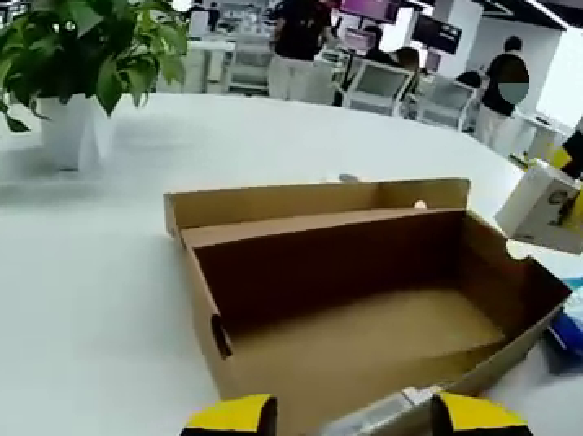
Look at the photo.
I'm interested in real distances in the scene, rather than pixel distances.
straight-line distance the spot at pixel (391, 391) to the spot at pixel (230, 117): 28.9 in.
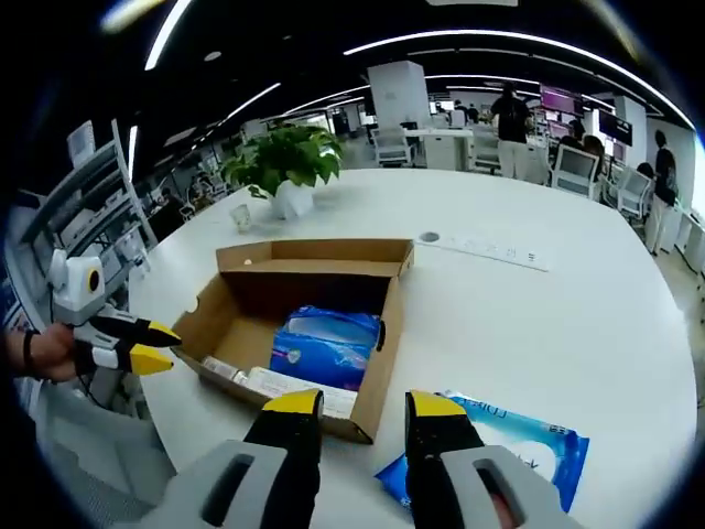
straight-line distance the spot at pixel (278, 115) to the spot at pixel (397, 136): 152.9 in.
